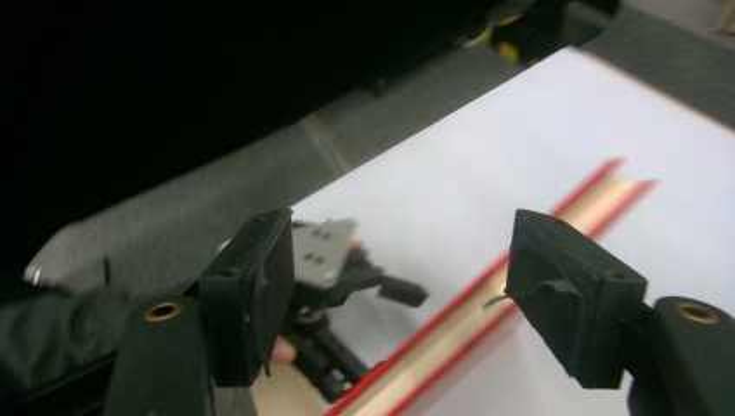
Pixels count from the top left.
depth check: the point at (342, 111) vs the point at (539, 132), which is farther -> The point at (342, 111) is deeper.
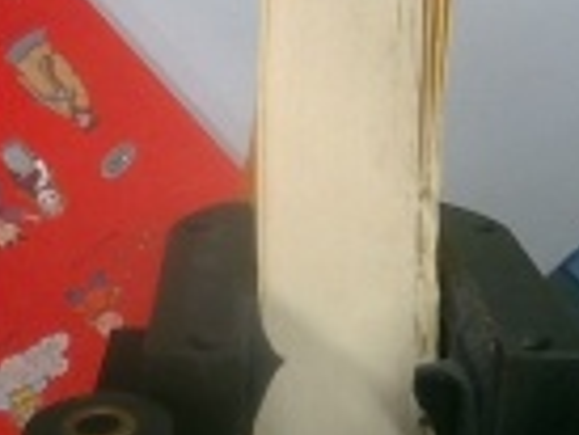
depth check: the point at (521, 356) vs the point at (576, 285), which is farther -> The point at (576, 285) is deeper.
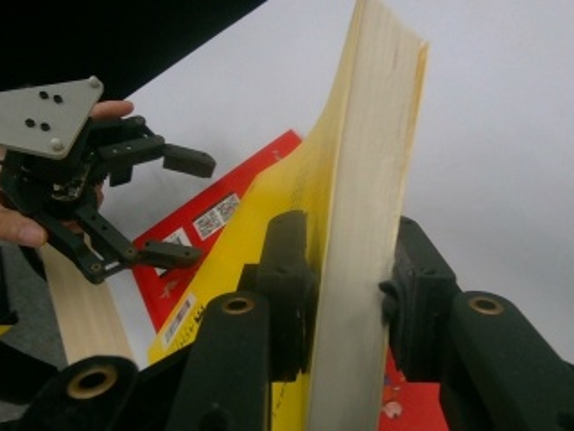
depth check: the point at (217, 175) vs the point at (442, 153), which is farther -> The point at (217, 175) is deeper.
